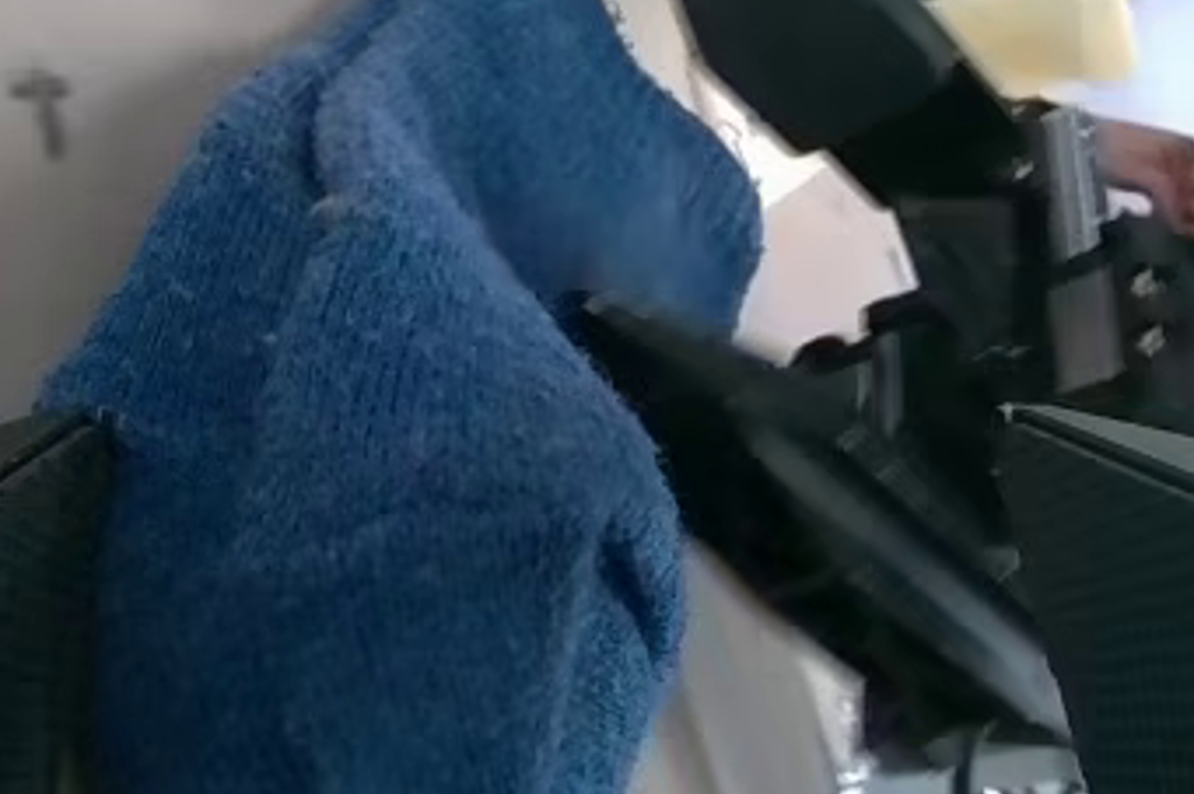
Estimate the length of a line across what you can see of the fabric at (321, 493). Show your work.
Real size ≈ 4.1 cm
Opposite edges: (121, 452), (676, 566)
Size in the image = √((676 − 121)² + (566 − 452)²) = 567 px
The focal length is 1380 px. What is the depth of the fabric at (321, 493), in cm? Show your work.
Distance from the camera = focal length × real size / size in the image = 1380 × 4.1 / 567 = 10.0 cm
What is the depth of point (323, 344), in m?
0.102
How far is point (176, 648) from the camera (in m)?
0.097
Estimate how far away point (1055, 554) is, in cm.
9.1
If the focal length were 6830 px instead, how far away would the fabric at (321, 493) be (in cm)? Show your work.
Distance from the camera = focal length × real size / size in the image = 6830 × 4.1 / 567 = 49.4 cm
